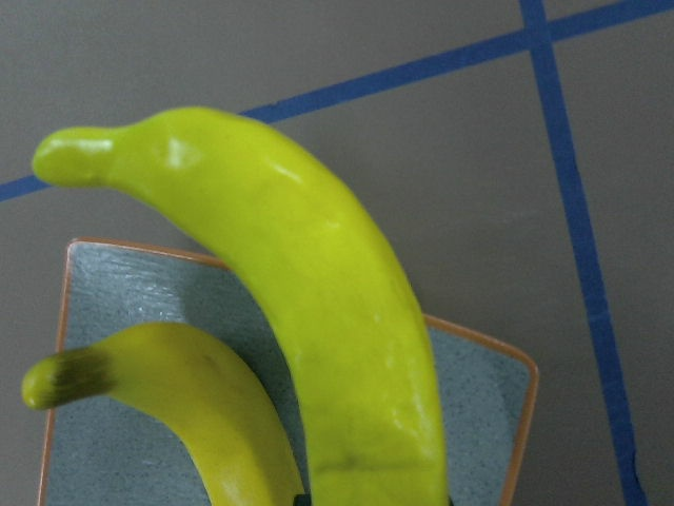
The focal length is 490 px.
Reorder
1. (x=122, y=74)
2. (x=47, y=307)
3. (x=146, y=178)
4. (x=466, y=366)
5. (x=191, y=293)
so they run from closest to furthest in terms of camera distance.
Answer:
(x=146, y=178)
(x=466, y=366)
(x=191, y=293)
(x=122, y=74)
(x=47, y=307)

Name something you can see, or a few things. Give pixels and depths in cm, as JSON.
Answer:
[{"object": "held banana", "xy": [317, 296], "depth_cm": 11.6}, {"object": "plate", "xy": [138, 306], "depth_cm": 22.8}]

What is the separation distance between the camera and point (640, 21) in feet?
0.723

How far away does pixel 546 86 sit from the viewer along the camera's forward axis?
231 mm

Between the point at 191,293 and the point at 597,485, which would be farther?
the point at 597,485

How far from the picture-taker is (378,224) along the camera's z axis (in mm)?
254

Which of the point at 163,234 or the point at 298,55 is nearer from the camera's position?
the point at 298,55

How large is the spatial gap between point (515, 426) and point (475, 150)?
129 millimetres

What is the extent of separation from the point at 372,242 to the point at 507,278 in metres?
0.144

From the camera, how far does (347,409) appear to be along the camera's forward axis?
115 mm

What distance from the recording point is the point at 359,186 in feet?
0.836

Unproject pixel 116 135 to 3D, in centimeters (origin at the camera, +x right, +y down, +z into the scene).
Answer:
(-6.2, -3.3, 13.6)

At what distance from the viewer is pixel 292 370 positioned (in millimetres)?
123

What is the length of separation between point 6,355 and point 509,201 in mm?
322

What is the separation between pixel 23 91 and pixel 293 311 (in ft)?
0.900

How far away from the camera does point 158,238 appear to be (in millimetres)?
283

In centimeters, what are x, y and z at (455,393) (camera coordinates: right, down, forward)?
(4.9, 5.7, 20.1)

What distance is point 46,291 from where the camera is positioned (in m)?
0.304
